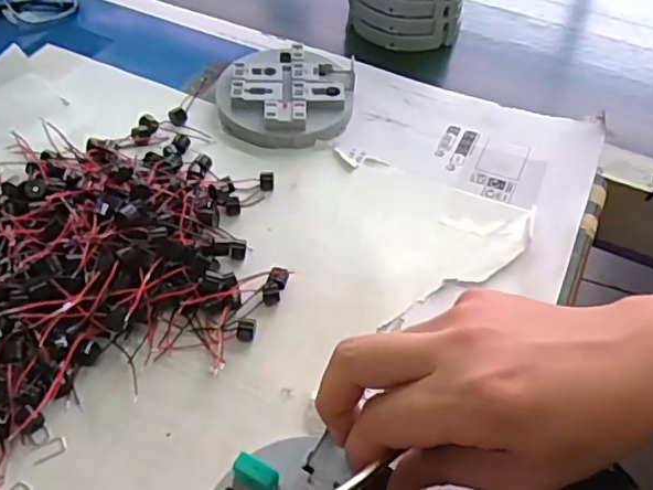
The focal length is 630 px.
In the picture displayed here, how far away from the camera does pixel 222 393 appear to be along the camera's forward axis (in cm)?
33.9

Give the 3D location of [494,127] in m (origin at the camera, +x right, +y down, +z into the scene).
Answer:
(0.129, -0.090, 0.483)

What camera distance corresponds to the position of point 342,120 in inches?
18.09

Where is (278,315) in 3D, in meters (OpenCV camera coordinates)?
(-0.028, 0.041, 0.370)

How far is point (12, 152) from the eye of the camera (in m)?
0.427

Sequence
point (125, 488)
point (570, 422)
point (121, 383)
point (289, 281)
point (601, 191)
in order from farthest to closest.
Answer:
1. point (601, 191)
2. point (289, 281)
3. point (121, 383)
4. point (125, 488)
5. point (570, 422)

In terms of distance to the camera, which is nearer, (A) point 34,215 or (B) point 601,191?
(A) point 34,215

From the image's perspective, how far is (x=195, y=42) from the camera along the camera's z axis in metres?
0.551

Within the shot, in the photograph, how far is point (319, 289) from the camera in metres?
0.383

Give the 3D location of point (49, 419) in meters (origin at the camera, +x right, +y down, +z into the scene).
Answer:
(-0.141, 0.089, 0.325)

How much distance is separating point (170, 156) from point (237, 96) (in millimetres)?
69

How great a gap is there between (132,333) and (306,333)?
3.80 inches

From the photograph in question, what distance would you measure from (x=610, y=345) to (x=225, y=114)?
313 mm

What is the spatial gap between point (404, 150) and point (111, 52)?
0.920 feet

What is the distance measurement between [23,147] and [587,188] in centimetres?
38.8

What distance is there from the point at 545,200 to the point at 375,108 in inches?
5.78

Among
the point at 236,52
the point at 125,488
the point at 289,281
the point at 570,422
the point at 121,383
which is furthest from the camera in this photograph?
the point at 236,52

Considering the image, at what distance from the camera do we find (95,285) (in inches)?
13.77

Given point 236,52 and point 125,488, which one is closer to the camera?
point 125,488

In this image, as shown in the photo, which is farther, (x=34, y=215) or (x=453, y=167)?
(x=453, y=167)

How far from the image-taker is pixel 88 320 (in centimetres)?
34.5

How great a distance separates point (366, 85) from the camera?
506mm

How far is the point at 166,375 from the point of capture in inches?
13.45
